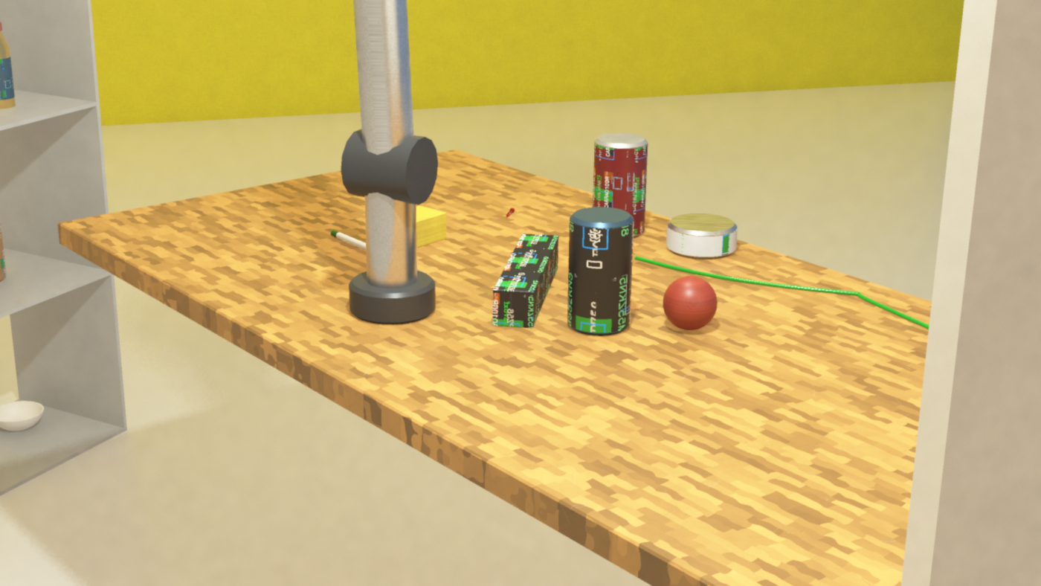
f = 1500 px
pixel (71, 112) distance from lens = 2.60m
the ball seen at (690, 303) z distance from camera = 1.53m
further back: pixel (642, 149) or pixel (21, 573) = Pixel (21, 573)
